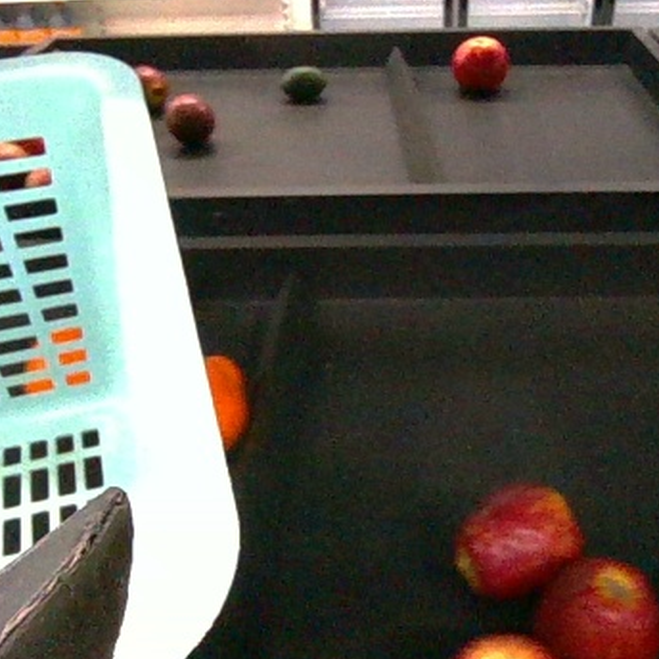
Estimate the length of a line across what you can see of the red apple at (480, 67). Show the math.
True size ~ 8.4 cm
Opposite edges: (451, 67), (508, 67)
Apparent size = 508 - 451 = 57 px
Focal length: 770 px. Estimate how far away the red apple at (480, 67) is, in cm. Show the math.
Depth = focal length * true size / apparent size = 770 * 8.4 / 57 = 113.5 cm
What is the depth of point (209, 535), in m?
0.174
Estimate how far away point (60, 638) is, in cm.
8.0
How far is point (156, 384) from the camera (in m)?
0.206
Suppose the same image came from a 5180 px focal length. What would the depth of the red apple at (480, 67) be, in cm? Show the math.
Depth = focal length * true size / apparent size = 5180 * 8.4 / 57 = 763.4 cm
